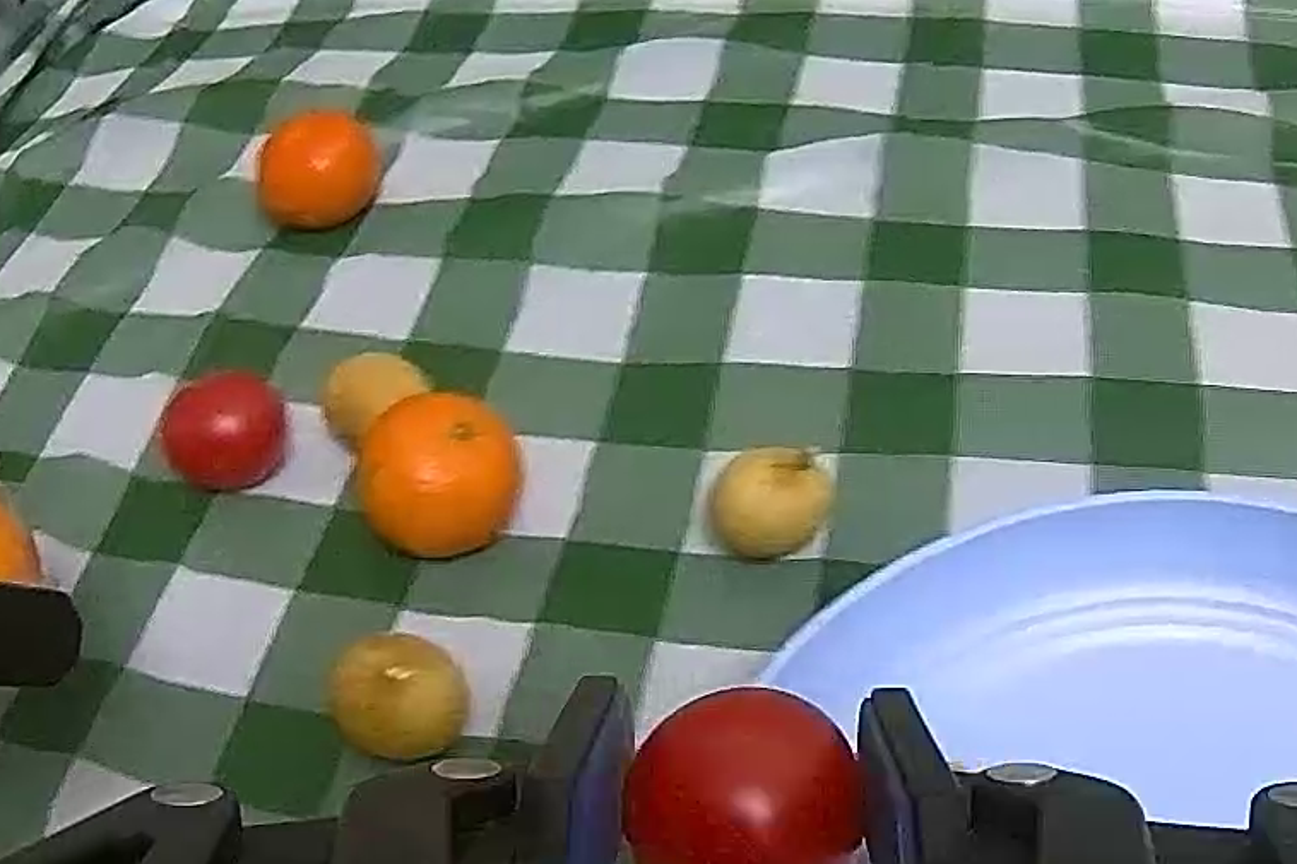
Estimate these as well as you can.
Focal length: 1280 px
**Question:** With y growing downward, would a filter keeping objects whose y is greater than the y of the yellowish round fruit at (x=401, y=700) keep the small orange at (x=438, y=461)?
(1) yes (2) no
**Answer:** 2

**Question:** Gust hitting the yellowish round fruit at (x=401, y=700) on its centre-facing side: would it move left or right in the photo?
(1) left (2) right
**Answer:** 1

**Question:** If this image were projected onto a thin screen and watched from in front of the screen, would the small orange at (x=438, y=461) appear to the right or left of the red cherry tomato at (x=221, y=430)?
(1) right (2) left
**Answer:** 1

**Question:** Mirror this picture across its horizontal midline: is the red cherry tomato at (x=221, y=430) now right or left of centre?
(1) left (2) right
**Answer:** 1

